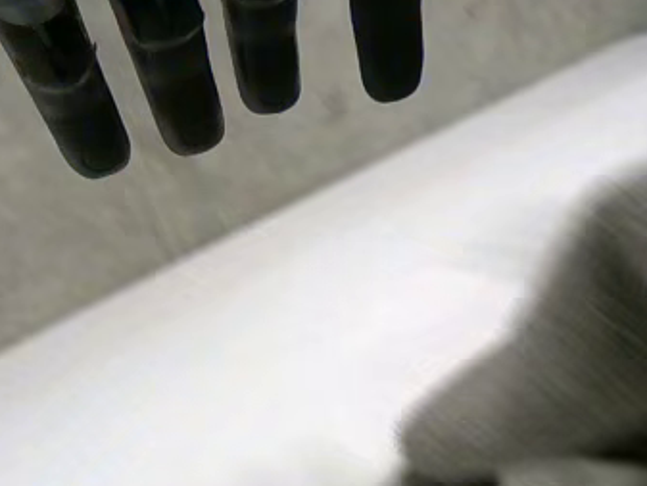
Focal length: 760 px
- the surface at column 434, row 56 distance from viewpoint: 847 mm
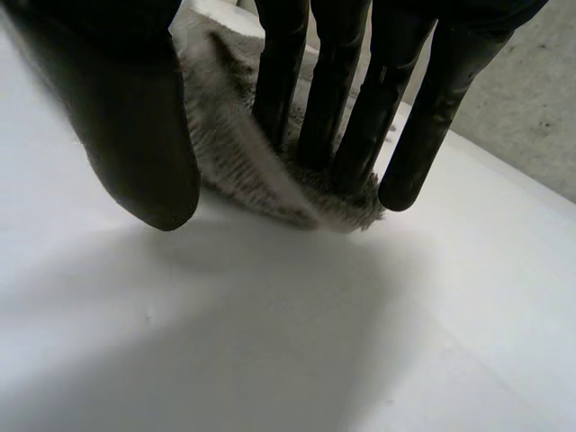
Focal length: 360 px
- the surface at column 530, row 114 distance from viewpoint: 555 mm
